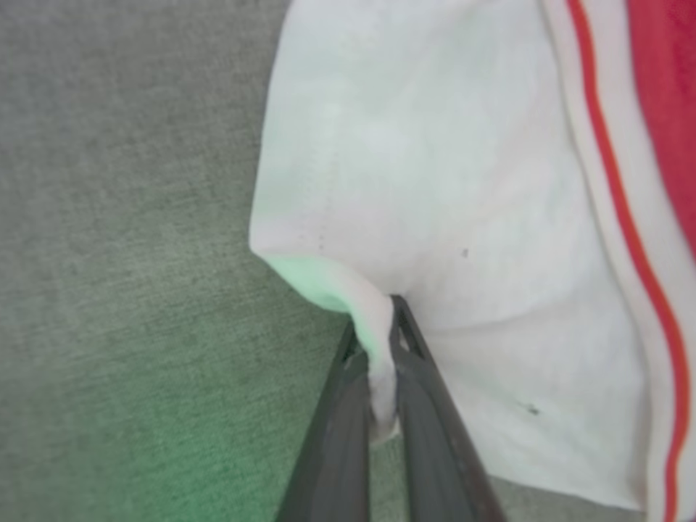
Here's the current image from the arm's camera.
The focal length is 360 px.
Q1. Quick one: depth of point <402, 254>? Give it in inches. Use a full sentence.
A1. From the viewpoint of this photo, point <402, 254> is 3.7 inches away.

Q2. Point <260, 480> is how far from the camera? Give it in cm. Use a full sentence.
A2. From the lens, point <260, 480> is about 8.9 centimeters away.

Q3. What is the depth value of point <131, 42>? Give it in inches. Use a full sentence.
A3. From where the picture was taken, point <131, 42> is about 3.4 inches away.

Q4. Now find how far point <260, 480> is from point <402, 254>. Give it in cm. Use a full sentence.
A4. From point <402, 254> to point <260, 480> it is 6.6 centimeters.

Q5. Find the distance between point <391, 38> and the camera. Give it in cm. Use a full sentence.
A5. Point <391, 38> appears at a camera distance of 8.6 centimeters.

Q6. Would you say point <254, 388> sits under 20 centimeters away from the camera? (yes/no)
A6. Yes

